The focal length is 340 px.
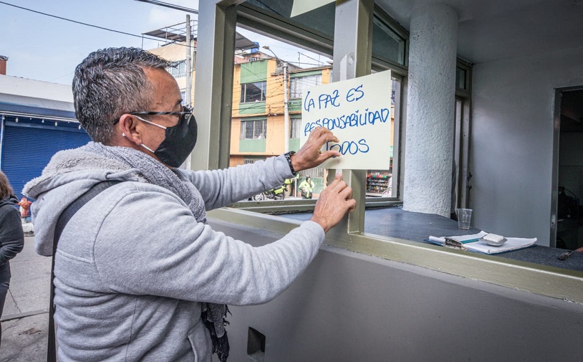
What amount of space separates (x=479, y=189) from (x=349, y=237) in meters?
3.63

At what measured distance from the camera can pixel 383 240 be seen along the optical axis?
3.82 ft

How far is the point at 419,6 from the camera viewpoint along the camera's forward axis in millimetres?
3031

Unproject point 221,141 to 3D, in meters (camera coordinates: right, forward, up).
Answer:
(-0.42, 2.03, 0.24)

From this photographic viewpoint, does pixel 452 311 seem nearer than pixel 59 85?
Yes

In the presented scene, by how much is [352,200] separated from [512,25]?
3198mm

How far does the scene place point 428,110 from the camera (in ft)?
9.75

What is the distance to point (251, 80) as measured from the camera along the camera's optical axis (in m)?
22.1

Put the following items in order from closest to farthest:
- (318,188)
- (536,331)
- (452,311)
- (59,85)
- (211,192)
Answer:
(536,331) < (452,311) < (211,192) < (59,85) < (318,188)

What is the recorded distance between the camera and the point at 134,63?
39.4 inches

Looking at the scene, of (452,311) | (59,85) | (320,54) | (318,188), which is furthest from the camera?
(318,188)

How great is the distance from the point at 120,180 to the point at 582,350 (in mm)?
1131

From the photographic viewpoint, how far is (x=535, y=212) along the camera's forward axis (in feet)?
12.4

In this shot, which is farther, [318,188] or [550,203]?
[318,188]

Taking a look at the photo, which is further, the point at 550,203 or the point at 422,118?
the point at 550,203

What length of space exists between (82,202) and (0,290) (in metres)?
2.44

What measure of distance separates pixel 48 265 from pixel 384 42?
6525 millimetres

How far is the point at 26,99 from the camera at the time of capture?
11.5 m

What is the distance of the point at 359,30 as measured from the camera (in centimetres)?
125

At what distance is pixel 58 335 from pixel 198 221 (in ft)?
1.63

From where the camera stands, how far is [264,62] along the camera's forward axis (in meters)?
20.9

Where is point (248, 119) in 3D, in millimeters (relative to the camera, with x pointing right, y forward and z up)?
(-3135, 24578, 4461)

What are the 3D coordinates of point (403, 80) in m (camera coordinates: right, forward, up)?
(1.18, 3.58, 1.06)
